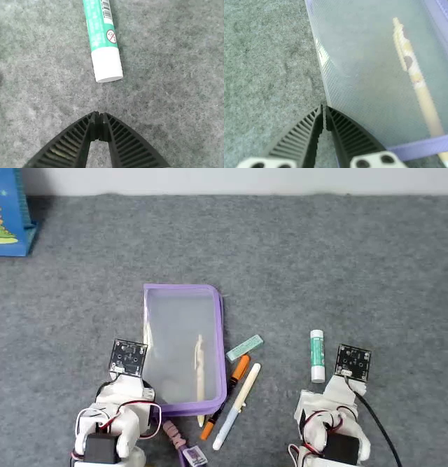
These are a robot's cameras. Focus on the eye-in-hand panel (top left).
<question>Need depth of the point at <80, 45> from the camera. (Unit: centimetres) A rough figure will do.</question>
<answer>15cm</answer>
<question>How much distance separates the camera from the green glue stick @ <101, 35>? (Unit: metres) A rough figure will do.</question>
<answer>0.13m</answer>
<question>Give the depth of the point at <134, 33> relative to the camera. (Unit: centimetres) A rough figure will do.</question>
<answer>15cm</answer>
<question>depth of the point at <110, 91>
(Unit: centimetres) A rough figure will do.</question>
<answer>14cm</answer>
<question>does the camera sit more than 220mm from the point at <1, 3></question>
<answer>No</answer>
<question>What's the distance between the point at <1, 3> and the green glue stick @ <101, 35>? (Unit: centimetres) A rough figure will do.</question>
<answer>10cm</answer>
